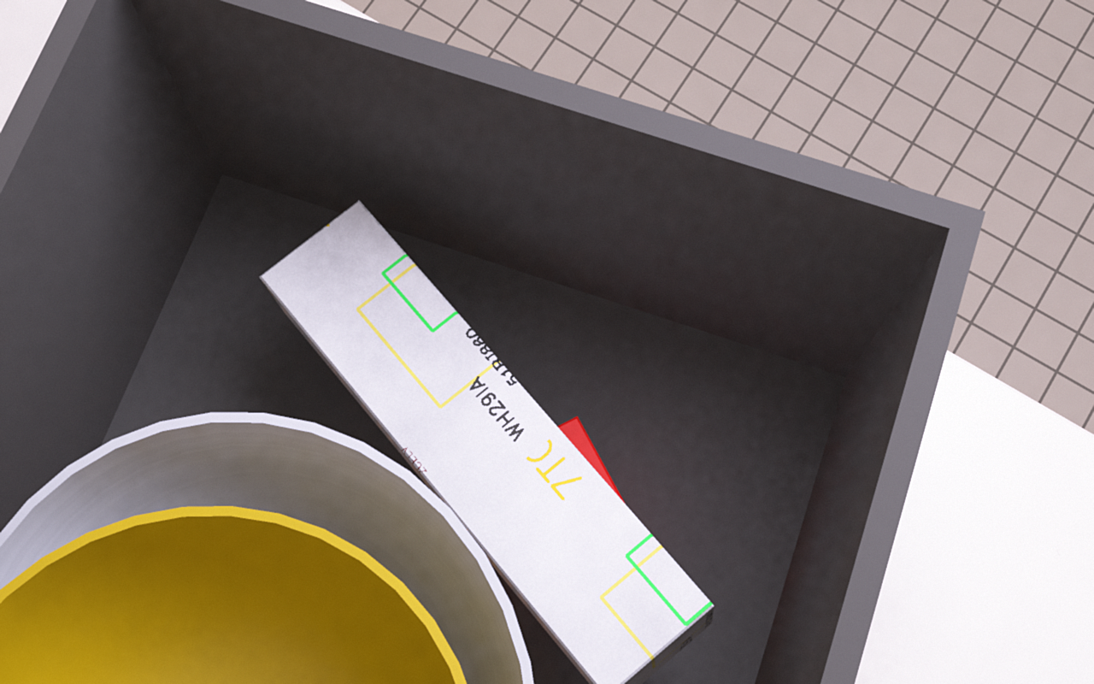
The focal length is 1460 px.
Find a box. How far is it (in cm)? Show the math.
Location: (490, 453)
Opposite edges: (304, 242), (667, 662)
Apparent size = √((667 - 304)² + (662 - 242)²) = 555 px
Actual size ≈ 20.3 cm
Depth = focal length · actual size / apparent size = 1460 · 20.3 / 555 = 53.4 cm
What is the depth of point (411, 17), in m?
1.582
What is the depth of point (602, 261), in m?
0.578
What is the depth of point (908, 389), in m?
0.435
